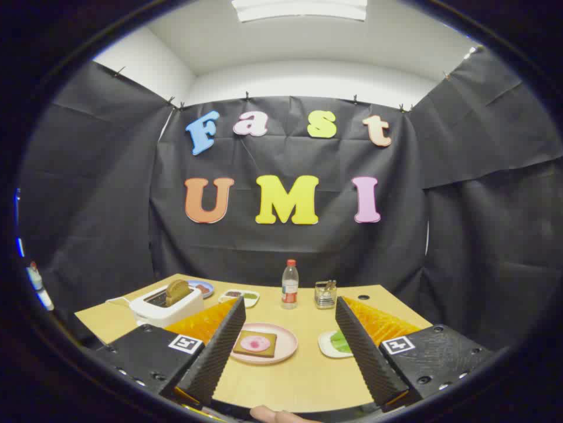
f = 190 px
Operator: Give the depth of the brown bread slice at <177, 291> relative to the camera.
Robot: 360 mm
Operator: Is the distance from the camera to the spot at <407, 319> greater than the distance to the small white tray at <326, 345>? (yes/no)
Robot: yes
Operator: I'd like the distance from the camera to the small metal holder at <325, 294>.
Robot: 655 mm
